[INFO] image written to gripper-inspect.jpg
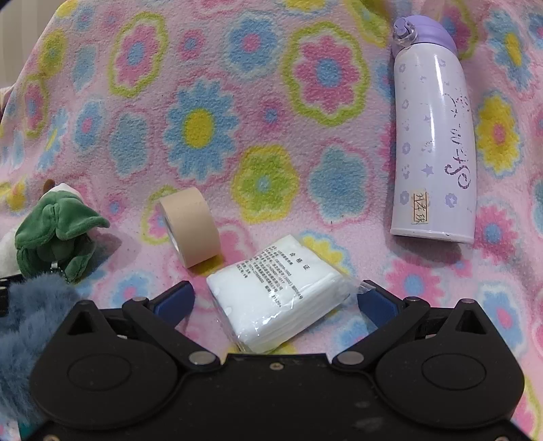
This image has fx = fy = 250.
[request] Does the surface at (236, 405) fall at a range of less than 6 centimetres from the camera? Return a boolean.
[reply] True
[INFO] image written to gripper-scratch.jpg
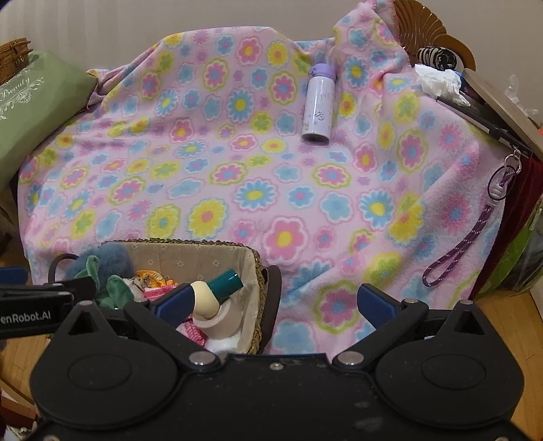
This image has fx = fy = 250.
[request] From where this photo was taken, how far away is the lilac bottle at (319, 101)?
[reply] 50.1 centimetres.
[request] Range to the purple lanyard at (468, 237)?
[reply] 22.1 centimetres.
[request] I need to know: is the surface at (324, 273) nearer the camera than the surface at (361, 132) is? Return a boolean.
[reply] True
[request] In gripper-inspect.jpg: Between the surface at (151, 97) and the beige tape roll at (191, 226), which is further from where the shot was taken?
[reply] The surface at (151, 97).
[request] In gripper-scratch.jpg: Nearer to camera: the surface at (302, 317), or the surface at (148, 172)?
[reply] The surface at (302, 317).
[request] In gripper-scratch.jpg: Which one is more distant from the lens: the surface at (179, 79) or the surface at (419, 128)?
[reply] The surface at (179, 79).
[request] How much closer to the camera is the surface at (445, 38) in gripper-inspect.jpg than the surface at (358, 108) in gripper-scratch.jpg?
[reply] 36.6 centimetres.
